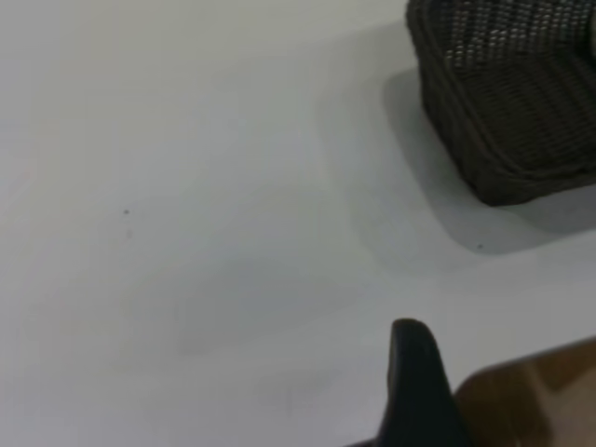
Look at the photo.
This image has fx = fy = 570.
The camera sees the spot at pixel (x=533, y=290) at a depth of 0.45 m.
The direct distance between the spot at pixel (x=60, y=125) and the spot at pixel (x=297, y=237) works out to 0.25 m.
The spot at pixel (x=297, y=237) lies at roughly 0.47 m from the camera.
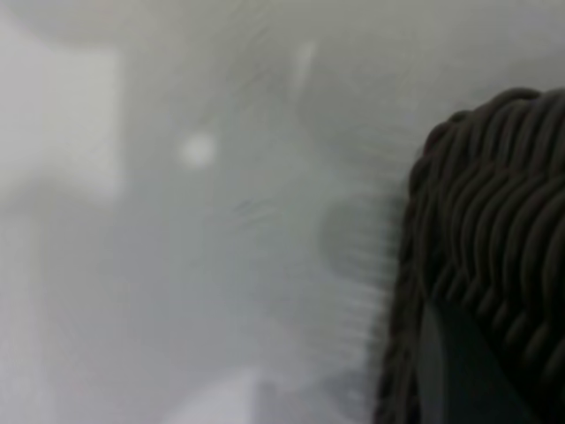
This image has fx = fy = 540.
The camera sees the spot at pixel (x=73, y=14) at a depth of 0.13 m.
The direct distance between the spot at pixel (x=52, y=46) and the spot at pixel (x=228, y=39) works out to 0.04 m.
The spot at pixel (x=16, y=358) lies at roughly 0.15 m from the camera.
